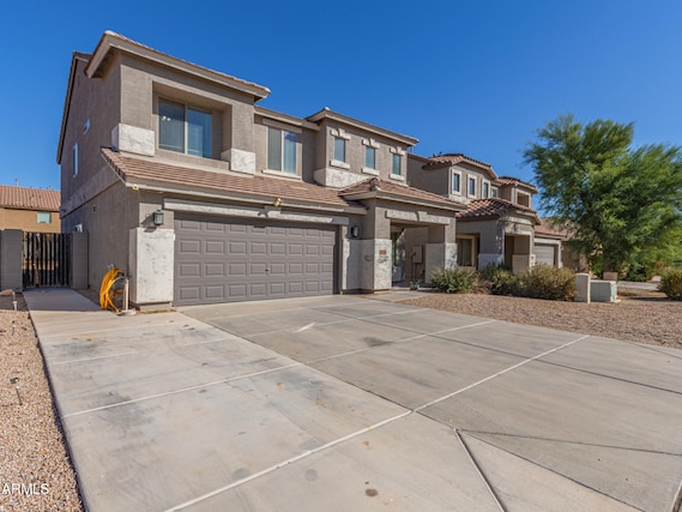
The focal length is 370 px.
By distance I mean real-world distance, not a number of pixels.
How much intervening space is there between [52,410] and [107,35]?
34.9ft

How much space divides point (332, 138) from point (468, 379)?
13010 mm

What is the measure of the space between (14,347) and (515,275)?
15.8 m

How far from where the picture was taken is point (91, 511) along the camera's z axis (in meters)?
2.39

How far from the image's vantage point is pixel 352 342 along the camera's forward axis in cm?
667

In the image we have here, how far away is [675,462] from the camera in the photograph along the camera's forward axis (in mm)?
2988

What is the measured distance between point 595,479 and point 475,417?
112cm

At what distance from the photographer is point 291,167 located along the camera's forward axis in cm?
1526

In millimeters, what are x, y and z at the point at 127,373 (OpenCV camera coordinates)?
(-2795, 1540, 4927)

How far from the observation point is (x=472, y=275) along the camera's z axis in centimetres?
1484

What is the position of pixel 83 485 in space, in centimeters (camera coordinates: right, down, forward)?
(-181, 161, 265)

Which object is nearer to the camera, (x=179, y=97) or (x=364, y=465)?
(x=364, y=465)

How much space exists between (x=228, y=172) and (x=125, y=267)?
448cm

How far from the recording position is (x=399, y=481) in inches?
107

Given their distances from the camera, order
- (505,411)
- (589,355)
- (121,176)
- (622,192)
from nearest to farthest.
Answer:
(505,411) < (589,355) < (121,176) < (622,192)

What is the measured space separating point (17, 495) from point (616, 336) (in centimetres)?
918

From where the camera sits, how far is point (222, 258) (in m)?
11.0

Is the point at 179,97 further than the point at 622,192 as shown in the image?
No

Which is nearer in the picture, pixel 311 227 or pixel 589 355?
pixel 589 355

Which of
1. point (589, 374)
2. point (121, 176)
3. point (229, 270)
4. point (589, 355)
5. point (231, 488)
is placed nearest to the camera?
point (231, 488)

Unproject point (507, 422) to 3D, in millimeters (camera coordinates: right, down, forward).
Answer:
(1649, 1647, 3646)

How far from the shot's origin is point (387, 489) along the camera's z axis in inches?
103

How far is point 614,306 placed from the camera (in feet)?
38.0
